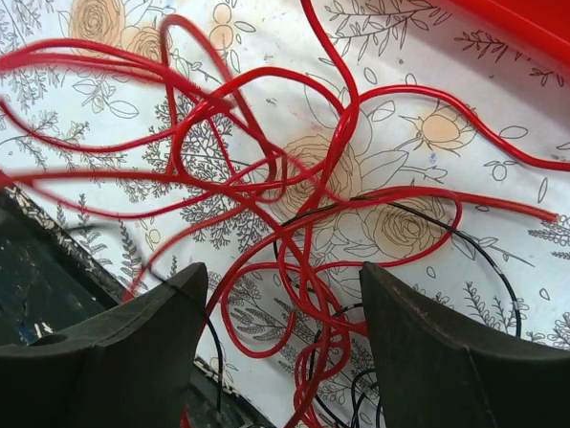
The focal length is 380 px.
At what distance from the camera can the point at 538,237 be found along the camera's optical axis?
127mm

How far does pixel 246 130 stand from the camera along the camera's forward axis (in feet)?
0.55

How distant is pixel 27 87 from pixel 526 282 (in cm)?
27.6

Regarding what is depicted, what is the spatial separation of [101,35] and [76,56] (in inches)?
0.82

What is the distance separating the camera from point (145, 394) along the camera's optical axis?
85 mm

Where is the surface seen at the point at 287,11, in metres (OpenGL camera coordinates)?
(0.001, 0.083, -0.156)

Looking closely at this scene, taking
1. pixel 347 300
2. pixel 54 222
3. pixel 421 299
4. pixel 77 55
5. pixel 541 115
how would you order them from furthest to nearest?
pixel 54 222 → pixel 77 55 → pixel 347 300 → pixel 541 115 → pixel 421 299

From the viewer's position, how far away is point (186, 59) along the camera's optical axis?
0.18 meters

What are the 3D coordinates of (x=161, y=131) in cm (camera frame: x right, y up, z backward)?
(-6.1, 4.1, -18.7)

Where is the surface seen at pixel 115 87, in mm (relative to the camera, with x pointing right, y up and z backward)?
(-89, 66, -197)

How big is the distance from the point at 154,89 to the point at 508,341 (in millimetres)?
180

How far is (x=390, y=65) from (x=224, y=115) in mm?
75

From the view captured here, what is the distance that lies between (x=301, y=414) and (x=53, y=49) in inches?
9.16

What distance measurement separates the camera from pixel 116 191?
20.3cm

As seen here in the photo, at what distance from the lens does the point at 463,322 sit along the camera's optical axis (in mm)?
87

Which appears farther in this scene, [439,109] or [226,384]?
[226,384]

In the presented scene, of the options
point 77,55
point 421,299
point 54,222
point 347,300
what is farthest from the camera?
point 54,222

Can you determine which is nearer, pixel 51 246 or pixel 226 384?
pixel 226 384

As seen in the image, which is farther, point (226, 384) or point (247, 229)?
point (226, 384)

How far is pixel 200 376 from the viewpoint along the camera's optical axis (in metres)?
0.20

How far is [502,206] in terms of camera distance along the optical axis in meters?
0.13

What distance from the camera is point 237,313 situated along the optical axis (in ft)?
0.59

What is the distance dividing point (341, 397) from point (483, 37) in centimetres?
15.1
